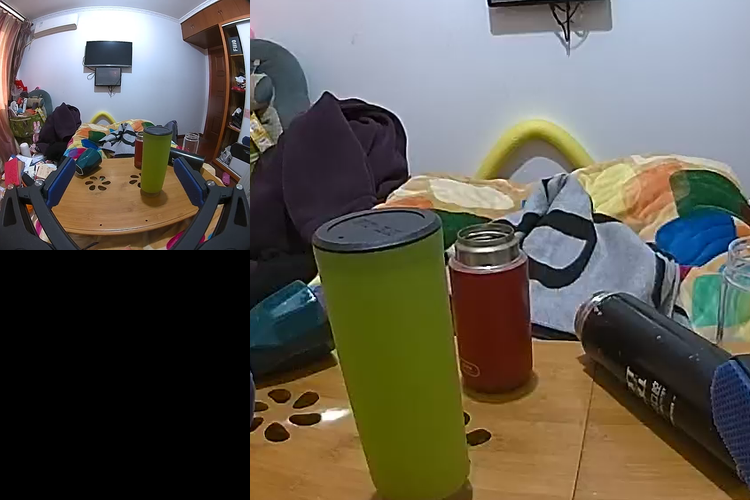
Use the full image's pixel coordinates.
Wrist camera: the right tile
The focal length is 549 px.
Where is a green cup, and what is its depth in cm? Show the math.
Pixel: (393, 359)
Edges: (341, 371), (458, 357)
Span in the image = √((458 − 341)² + (371 − 357)²) = 118 px
Real span ≈ 6.0 cm
Distance = focal length × real span ÷ span in the image = 549 × 6.0 ÷ 118 = 27.9 cm
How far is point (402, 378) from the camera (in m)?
0.259
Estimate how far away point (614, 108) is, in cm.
182.9
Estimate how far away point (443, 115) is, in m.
1.982
